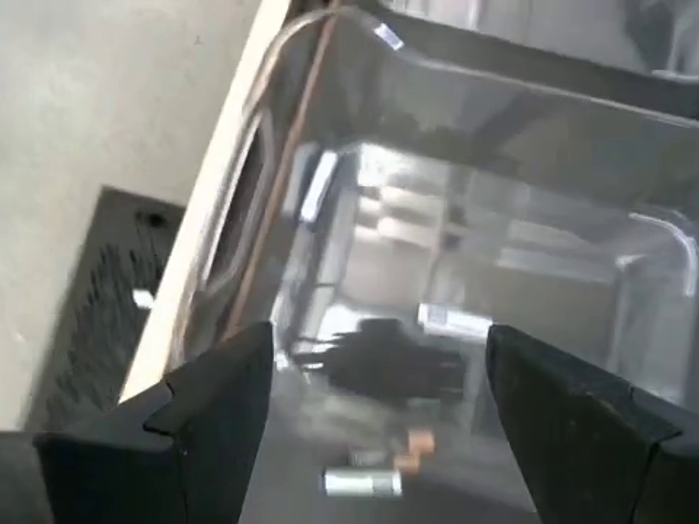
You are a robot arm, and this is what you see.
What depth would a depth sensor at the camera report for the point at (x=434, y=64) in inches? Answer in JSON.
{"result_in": 11.8}
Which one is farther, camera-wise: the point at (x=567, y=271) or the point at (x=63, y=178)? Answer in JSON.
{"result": "point at (x=63, y=178)"}
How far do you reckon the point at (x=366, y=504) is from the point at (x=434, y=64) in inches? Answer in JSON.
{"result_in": 10.4}
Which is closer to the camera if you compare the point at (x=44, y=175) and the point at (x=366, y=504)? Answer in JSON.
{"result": "point at (x=366, y=504)"}
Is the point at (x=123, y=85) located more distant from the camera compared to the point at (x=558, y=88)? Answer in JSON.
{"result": true}
